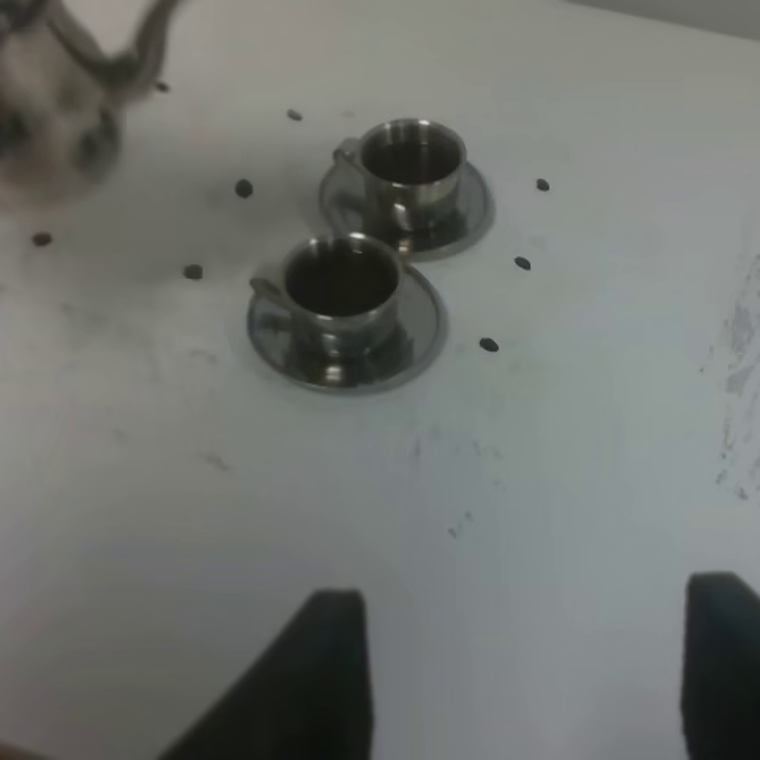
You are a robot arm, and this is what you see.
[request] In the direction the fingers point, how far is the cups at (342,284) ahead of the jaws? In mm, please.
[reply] Looks like 353 mm.
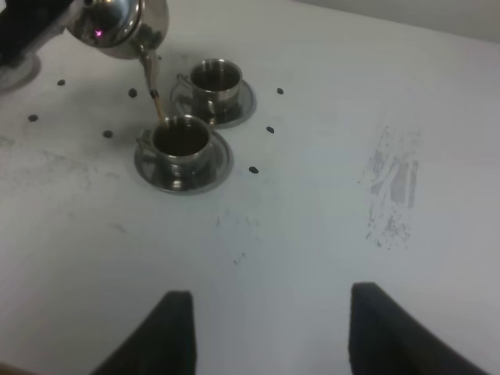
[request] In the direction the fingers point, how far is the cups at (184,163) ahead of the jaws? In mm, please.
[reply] Looks like 313 mm.
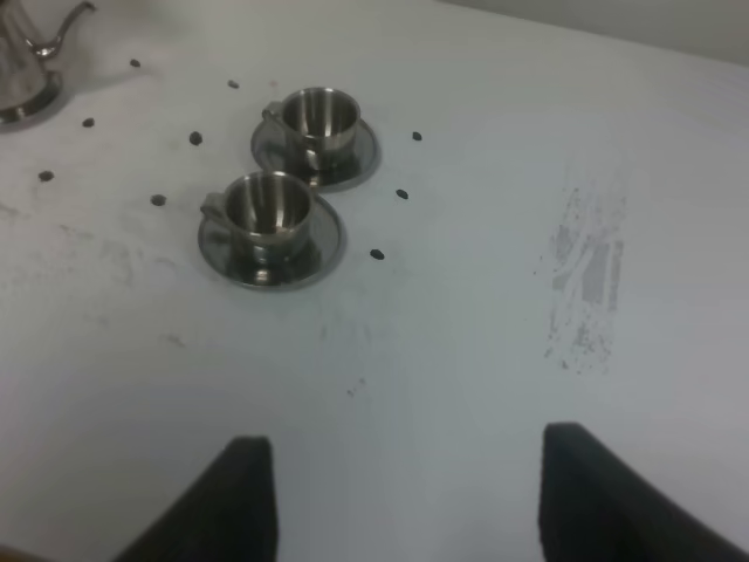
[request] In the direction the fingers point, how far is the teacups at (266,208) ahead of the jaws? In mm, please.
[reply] Looks like 353 mm.
